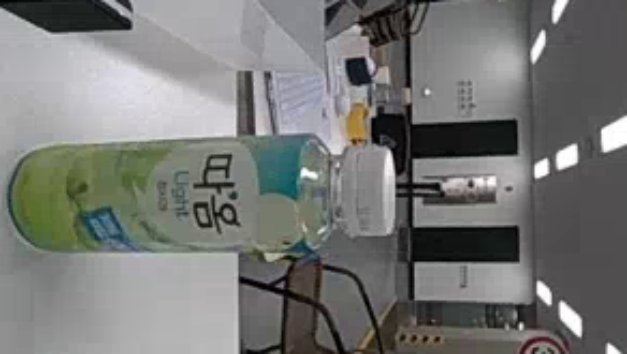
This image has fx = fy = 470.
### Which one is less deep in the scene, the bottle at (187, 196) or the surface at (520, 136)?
The bottle at (187, 196).

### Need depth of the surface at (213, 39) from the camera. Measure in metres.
Roughly 0.38 meters.

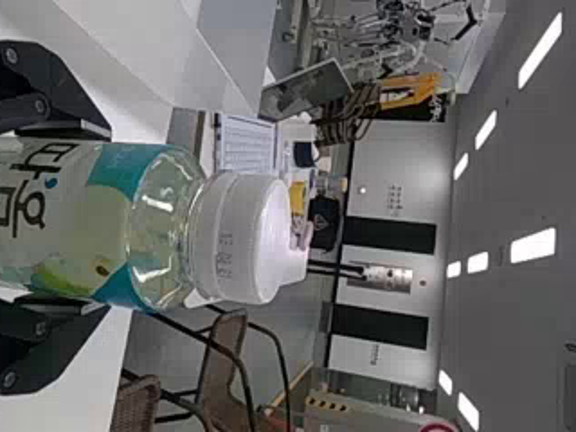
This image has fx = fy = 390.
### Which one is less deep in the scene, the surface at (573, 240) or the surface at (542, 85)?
The surface at (573, 240).

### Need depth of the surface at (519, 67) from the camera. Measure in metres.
Roughly 5.59 meters.

